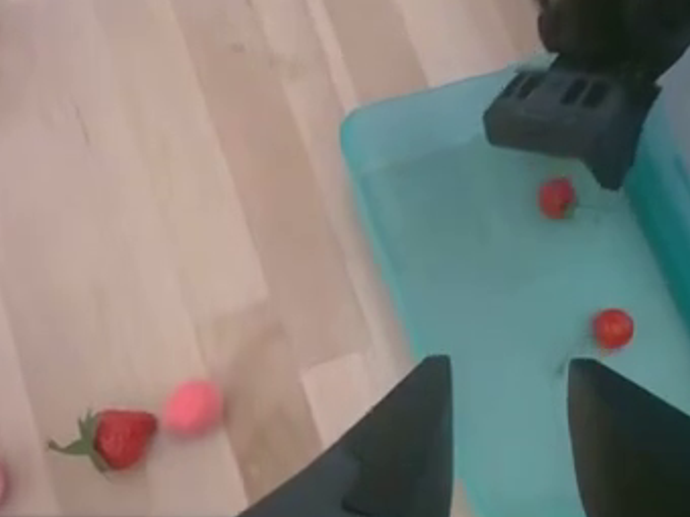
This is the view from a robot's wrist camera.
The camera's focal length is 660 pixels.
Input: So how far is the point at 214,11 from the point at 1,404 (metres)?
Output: 0.272
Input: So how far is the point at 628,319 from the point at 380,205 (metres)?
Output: 0.168
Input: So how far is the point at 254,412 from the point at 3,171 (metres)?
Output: 0.206
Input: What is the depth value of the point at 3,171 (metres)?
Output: 0.419
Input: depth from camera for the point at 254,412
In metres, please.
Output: 0.379
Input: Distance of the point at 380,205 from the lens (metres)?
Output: 0.418
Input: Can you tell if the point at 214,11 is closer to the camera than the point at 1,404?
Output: No.
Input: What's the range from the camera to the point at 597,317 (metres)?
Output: 0.388
